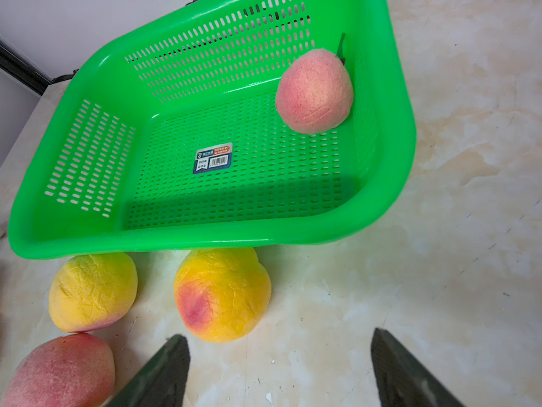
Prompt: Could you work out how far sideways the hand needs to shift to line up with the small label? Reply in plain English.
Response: Best guess: 88 mm to the left.

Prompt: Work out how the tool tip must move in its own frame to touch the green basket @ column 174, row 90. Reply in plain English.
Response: It's 155 mm to the left, 71 mm up and 325 mm forward in the gripper's frame.

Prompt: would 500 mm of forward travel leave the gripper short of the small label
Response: No.

